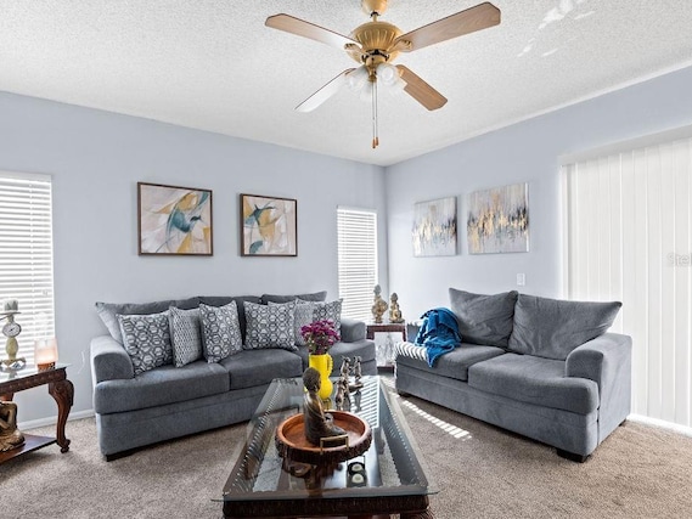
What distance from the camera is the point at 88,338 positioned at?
3.41m

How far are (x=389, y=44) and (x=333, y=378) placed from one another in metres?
2.08

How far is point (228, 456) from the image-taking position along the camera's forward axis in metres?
2.62

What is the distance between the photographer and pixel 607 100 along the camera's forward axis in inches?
129

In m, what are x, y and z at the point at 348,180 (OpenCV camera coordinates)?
(0.03, -1.03, 5.17)

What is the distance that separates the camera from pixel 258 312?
12.0 feet

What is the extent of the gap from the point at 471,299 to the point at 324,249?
1.88m

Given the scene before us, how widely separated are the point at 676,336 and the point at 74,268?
477cm

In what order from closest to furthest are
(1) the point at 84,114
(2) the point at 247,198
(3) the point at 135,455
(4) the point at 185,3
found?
(4) the point at 185,3 → (3) the point at 135,455 → (1) the point at 84,114 → (2) the point at 247,198

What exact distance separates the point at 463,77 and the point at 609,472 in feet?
9.16

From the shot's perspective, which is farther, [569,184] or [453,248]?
[453,248]

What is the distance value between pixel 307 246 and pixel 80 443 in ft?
9.14

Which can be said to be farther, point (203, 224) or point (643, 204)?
point (203, 224)

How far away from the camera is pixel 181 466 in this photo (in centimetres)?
252

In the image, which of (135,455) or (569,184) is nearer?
(135,455)

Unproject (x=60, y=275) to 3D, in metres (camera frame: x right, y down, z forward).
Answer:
(-2.35, 0.13, 3.29)

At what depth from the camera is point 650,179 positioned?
9.93 ft

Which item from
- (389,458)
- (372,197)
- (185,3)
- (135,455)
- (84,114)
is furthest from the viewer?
(372,197)

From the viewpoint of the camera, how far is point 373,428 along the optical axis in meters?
2.00

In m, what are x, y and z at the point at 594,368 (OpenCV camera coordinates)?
(1.59, 0.70, 2.52)

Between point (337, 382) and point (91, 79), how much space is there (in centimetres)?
282

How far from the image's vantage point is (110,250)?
138 inches

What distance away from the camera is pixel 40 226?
324 cm
